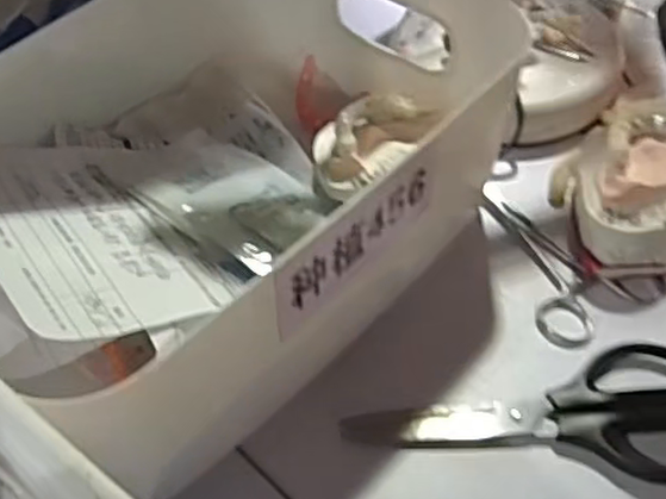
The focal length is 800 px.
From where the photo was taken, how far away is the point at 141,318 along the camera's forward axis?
332 millimetres

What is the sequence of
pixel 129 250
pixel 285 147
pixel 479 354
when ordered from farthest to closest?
pixel 285 147
pixel 479 354
pixel 129 250

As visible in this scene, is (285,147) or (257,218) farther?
(285,147)

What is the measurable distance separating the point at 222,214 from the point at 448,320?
0.422 ft

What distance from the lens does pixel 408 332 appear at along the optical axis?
1.364ft

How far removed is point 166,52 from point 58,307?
20.9 cm

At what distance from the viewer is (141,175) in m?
0.427

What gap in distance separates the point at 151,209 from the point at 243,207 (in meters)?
0.048

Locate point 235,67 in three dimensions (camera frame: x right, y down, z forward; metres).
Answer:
(-0.063, -0.117, 0.513)

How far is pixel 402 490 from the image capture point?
0.362 m

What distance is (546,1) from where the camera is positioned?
1.838 ft

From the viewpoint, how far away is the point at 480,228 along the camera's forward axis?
0.461m

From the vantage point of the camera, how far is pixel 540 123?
49.4cm

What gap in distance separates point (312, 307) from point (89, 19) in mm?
214

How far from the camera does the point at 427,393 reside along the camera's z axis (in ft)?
1.291

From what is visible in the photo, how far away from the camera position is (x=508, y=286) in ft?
1.429

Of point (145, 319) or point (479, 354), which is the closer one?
point (145, 319)

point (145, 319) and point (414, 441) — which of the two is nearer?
point (145, 319)

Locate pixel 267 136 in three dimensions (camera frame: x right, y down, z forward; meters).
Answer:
(-0.039, -0.067, 0.474)

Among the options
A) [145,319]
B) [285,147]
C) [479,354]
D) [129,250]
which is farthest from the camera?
[285,147]

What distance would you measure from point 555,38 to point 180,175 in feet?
0.847

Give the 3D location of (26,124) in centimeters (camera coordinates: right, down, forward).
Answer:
(-16.3, -6.7, 41.4)

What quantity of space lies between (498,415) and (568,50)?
25.2 centimetres
